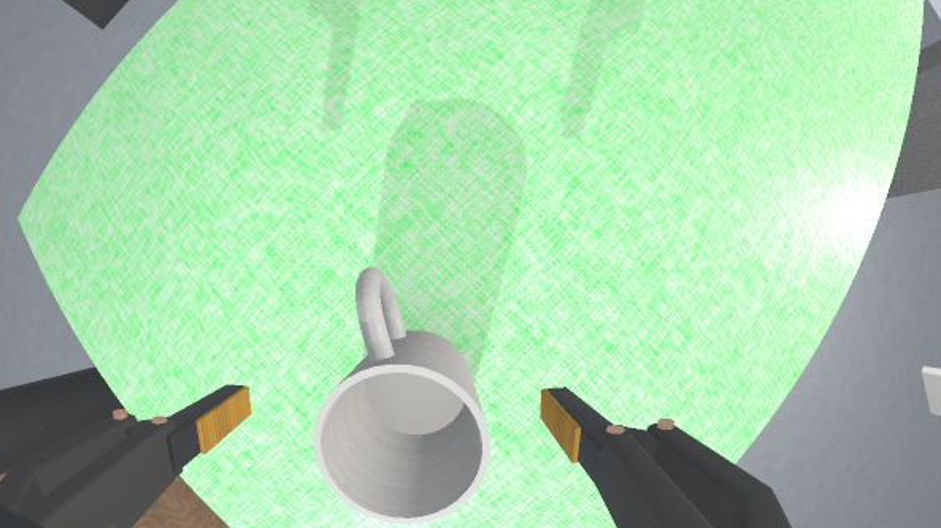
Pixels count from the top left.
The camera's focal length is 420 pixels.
Does the extended centerline of the gripper come within 2 cm of the mug at (402, 419)? True or false? Answer: false
Report fingertip-to-point at (730, 346) range. Answer: 23.6 cm
Forward gap along the tool axis between gripper tips and the mug at (402, 419)? Answer: 9.3 cm
Tell me whether the hand should shift up or down, as the wrist camera sees it, to point at the point at (27, 233). Answer: up
Is the point at (27, 233) left or right of the gripper, and by how much? Answer: left 33.9 cm
Compute the distance along the gripper's forward axis from the finger tips to the point at (27, 233). Answer: 11.2 cm
